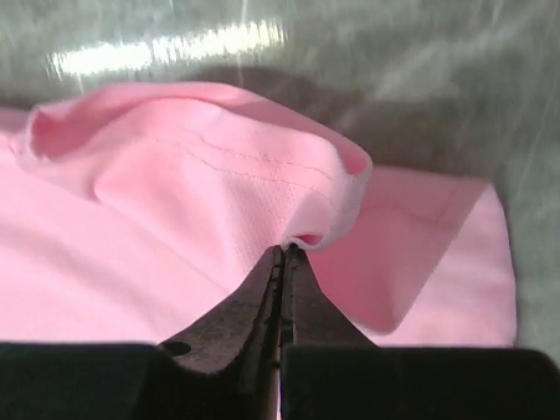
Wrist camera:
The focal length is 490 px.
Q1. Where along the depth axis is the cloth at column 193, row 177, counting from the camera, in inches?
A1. 6.6

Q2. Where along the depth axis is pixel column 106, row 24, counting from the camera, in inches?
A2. 8.2

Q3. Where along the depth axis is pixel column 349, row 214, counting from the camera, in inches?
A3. 6.5

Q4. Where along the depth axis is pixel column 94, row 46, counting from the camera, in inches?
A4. 8.4

